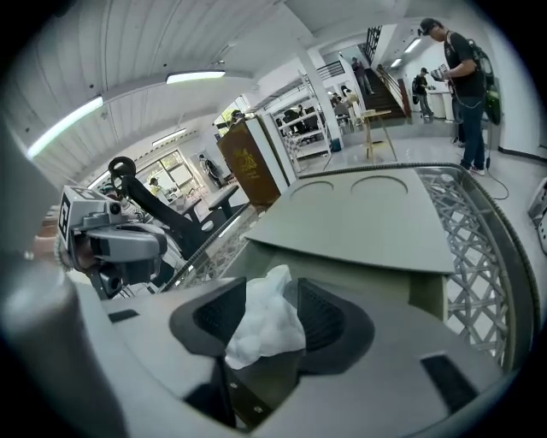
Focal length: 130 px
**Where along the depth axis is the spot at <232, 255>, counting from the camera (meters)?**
About 0.267 meters

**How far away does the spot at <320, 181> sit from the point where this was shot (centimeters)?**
About 23.1 centimeters

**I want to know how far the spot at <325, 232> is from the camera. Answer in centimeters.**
About 13.6 centimeters

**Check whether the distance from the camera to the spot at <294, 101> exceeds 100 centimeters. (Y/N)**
Y

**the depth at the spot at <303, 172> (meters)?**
About 2.397 meters

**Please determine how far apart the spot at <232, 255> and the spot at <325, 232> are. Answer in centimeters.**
About 20.5 centimeters

